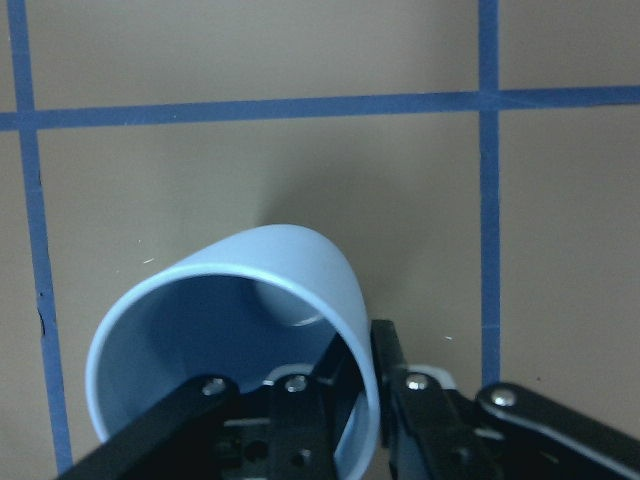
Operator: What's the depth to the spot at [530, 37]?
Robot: 8.2 in
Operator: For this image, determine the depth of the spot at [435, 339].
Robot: 9.0 in
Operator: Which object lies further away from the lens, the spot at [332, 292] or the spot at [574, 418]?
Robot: the spot at [332, 292]
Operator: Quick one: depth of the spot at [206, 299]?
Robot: 7.7 in
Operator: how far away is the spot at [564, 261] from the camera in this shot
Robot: 8.7 in
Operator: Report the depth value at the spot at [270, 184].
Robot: 8.8 in
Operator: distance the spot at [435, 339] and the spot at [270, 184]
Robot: 4.3 in
